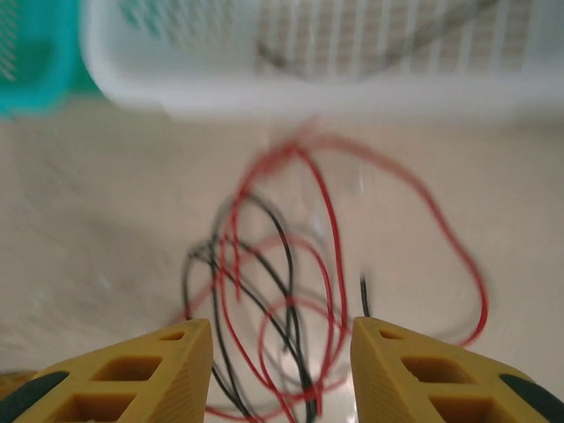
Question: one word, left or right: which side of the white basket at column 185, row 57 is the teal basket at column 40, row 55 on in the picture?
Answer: left

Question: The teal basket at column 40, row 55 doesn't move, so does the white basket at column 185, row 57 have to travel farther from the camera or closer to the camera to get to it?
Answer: farther

